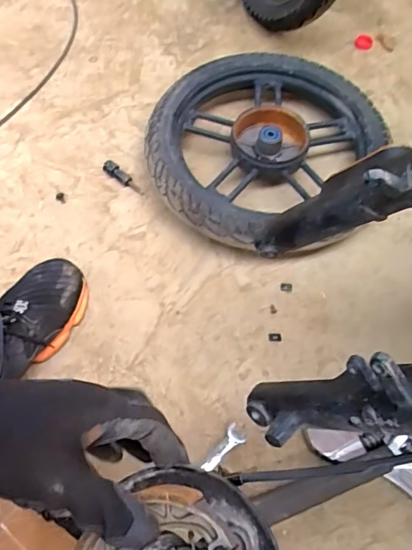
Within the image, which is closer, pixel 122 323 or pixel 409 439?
pixel 409 439

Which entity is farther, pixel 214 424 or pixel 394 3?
pixel 394 3

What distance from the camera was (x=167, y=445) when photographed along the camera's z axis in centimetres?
31.7

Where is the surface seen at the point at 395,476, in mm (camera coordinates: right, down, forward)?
(221, 235, 580)

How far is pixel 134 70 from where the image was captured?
3.025ft

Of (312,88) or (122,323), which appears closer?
(122,323)

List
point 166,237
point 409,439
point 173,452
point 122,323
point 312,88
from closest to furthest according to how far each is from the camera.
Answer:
point 173,452, point 409,439, point 122,323, point 166,237, point 312,88

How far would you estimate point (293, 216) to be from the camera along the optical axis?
0.393 m

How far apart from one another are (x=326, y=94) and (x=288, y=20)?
0.179 meters

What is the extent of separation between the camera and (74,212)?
0.765 metres

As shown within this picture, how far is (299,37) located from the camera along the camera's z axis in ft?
3.209

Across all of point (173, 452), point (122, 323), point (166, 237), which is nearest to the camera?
point (173, 452)

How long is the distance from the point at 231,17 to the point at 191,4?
0.087 m

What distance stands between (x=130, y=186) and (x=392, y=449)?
52.7cm

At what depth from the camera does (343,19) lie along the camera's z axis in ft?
3.224

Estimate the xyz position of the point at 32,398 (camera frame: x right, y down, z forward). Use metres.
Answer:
(-0.096, 0.069, 0.272)

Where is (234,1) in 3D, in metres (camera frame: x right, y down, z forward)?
(0.059, -0.577, 1.018)

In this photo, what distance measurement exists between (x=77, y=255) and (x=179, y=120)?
10.58 inches

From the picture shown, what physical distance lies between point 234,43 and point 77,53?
1.017ft

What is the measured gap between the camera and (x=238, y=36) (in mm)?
981

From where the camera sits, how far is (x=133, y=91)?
89.0 centimetres

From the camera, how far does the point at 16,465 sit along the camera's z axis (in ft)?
0.814

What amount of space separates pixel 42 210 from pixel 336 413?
23.42 inches
